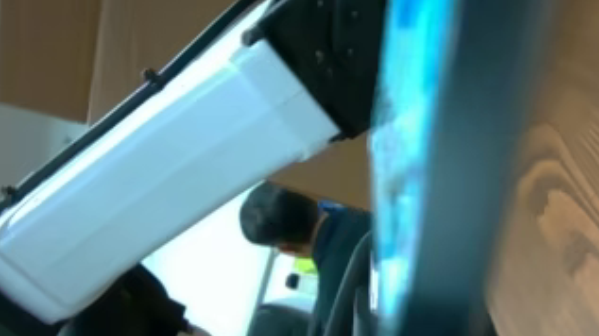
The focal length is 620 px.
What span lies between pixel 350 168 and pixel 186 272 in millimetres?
2421

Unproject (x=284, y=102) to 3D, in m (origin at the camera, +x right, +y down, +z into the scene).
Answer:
(-0.005, -0.025, 0.240)

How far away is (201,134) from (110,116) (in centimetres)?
4.7

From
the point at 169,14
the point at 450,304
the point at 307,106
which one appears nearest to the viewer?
the point at 450,304

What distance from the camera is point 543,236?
671mm

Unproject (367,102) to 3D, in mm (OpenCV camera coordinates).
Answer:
(26, -25, 232)

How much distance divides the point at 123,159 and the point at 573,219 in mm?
499

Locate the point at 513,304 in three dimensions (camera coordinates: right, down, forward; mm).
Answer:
(254, 163, 702)

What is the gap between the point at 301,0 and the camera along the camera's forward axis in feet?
0.729

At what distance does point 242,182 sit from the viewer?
0.263 meters

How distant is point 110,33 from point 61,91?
123 mm

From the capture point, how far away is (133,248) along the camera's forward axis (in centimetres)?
29.0

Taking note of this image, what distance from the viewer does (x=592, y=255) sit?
1.817 ft

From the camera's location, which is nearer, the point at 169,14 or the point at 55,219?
the point at 55,219

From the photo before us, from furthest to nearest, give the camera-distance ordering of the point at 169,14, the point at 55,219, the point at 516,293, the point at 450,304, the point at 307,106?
the point at 169,14
the point at 516,293
the point at 55,219
the point at 307,106
the point at 450,304

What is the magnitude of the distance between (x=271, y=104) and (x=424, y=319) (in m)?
0.198

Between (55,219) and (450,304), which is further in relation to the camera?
(55,219)

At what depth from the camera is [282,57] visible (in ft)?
0.759

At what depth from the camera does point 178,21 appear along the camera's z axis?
917 mm

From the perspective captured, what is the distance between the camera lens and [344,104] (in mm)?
235

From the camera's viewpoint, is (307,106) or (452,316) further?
(307,106)

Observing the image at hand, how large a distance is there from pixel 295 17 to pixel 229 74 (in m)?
0.034

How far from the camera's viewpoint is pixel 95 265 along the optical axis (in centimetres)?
29.7
